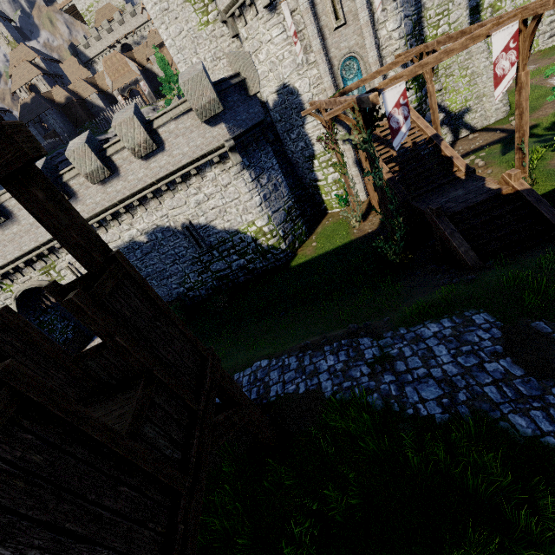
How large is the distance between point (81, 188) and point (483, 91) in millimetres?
28163

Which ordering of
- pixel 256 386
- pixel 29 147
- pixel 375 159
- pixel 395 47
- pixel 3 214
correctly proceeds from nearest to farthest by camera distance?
pixel 29 147, pixel 256 386, pixel 375 159, pixel 3 214, pixel 395 47

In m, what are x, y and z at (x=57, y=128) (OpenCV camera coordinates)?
(-38.25, -25.88, 48.28)

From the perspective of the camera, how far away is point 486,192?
1136 centimetres

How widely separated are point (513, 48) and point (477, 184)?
464 centimetres

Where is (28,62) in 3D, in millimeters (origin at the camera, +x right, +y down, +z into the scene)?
(-44080, -37947, 49062)

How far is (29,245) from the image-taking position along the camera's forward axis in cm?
1716

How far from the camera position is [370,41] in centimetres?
1633

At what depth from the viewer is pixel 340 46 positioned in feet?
55.1

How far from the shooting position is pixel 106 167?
14.9 metres

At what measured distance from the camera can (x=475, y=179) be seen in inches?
490

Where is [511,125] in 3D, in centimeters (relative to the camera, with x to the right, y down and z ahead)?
(1578, -1027, 1873)

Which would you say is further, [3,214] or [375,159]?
[3,214]

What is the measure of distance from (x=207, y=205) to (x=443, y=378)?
15287 mm

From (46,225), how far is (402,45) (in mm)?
22090

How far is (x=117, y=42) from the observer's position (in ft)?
189

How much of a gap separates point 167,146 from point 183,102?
2327 mm

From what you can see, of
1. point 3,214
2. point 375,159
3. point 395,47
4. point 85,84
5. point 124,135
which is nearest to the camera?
point 375,159

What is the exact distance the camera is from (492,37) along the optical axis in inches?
356

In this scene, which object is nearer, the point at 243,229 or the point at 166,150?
the point at 166,150

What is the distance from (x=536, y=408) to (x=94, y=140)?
1999 cm

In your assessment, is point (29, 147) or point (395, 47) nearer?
point (29, 147)

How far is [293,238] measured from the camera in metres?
19.7
